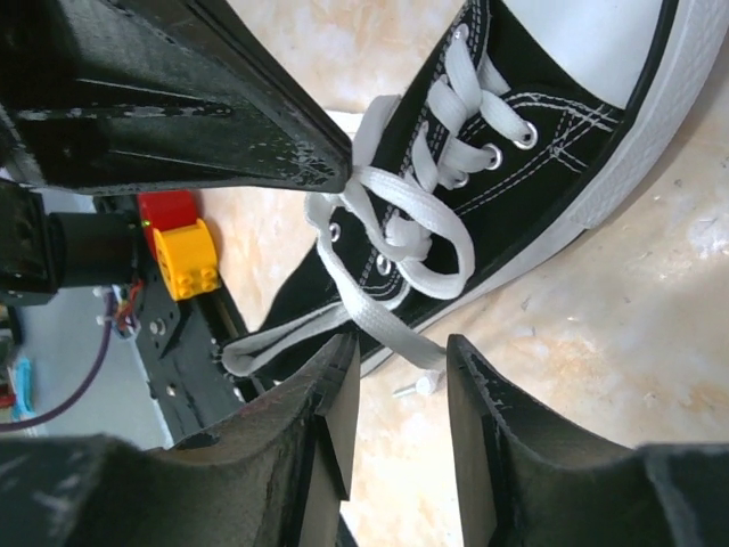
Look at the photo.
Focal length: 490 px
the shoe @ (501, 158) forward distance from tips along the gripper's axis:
0.06 m
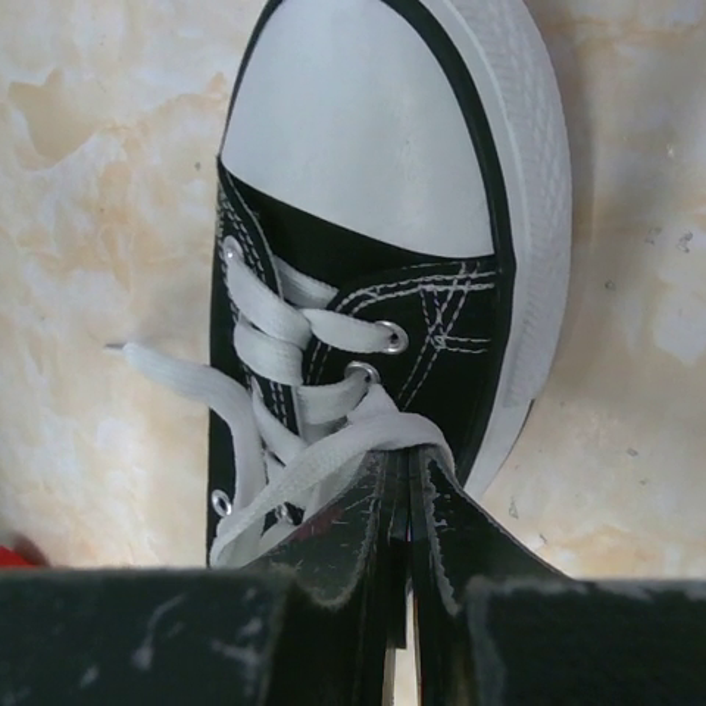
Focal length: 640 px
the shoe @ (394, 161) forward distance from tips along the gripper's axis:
0.03 m
